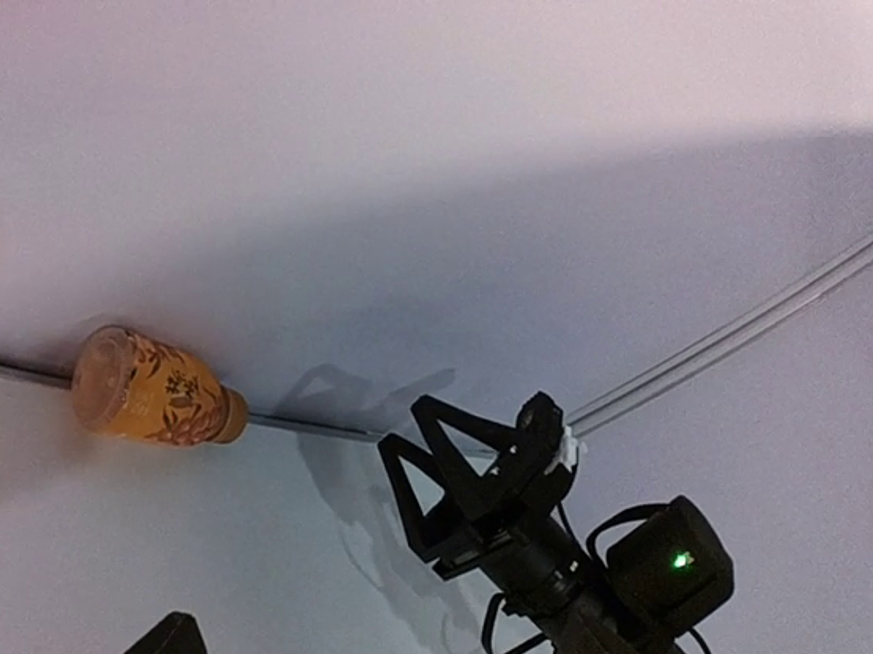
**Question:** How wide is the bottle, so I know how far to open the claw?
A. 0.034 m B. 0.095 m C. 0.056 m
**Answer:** C

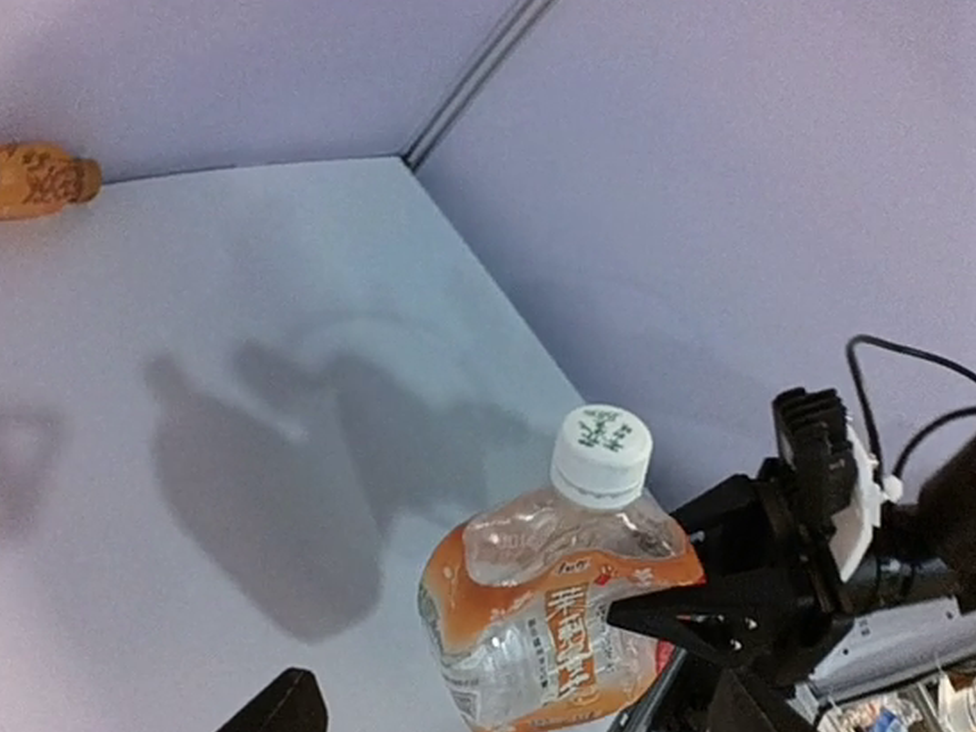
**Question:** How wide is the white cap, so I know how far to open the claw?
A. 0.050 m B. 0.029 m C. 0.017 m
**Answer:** B

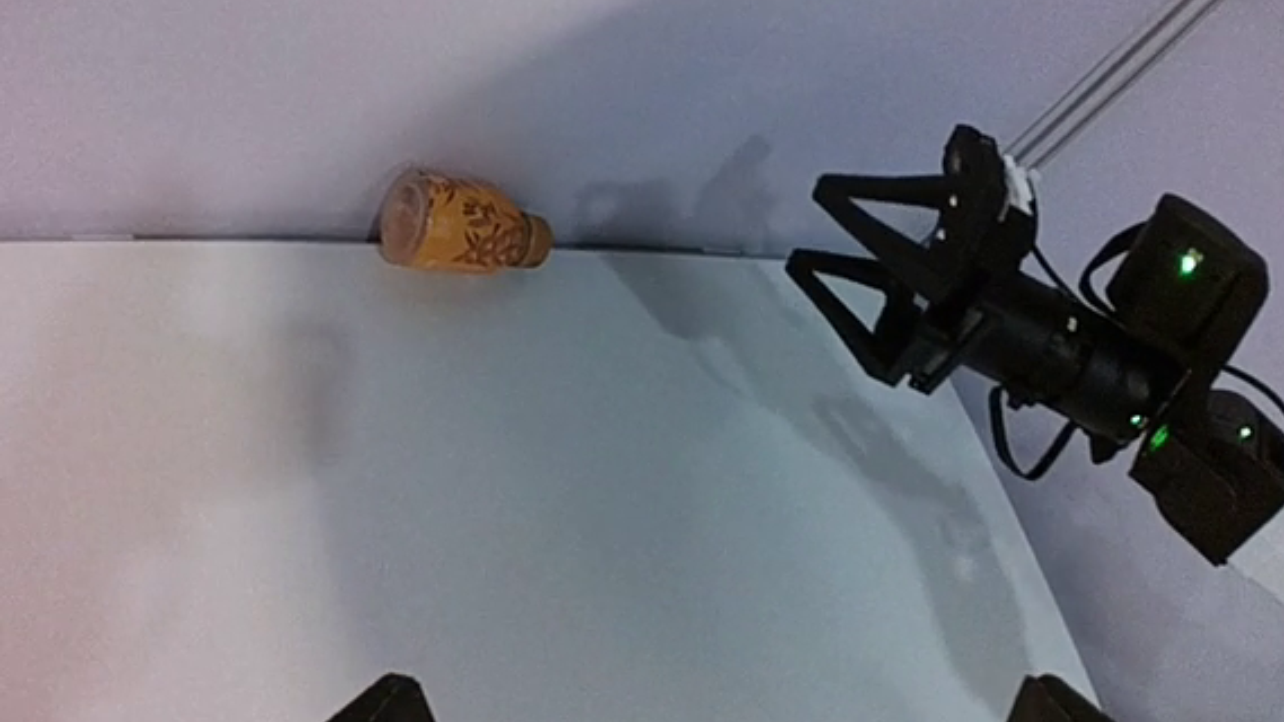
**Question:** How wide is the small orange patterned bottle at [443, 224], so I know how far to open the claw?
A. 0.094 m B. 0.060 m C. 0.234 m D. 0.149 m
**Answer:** B

